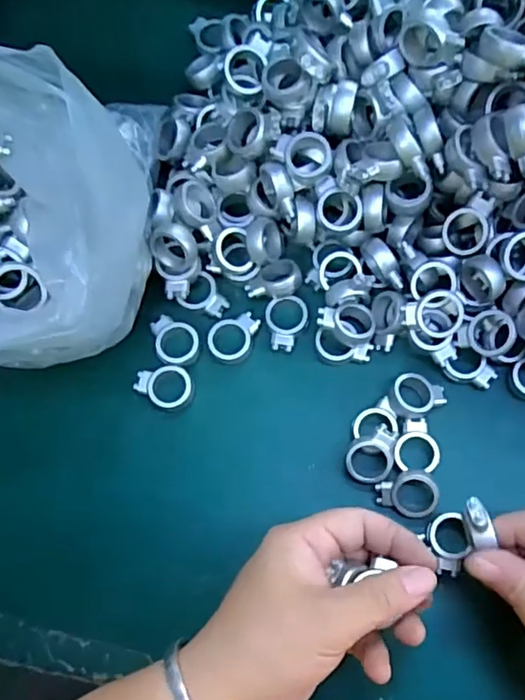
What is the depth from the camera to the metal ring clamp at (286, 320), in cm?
33.9
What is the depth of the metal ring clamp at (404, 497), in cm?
31.4
